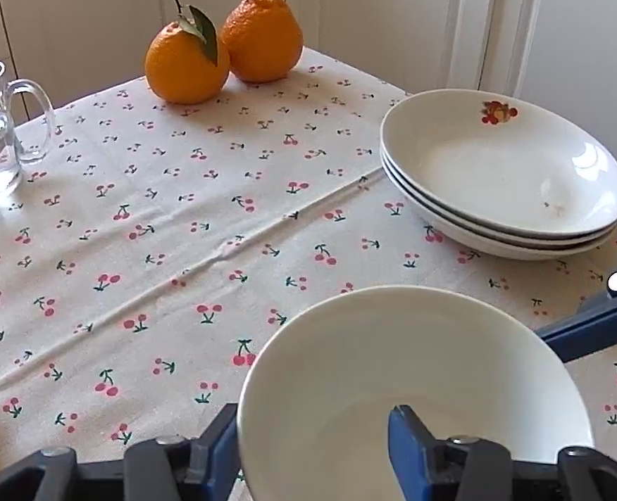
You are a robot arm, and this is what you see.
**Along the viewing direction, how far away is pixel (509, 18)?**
Roughly 898 millimeters.

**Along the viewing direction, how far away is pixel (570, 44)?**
Roughly 827 millimeters.

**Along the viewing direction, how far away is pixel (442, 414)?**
Roughly 178 millimeters.

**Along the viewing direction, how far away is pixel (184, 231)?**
Roughly 339 millimeters.

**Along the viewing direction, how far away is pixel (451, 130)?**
Roughly 402 millimeters.

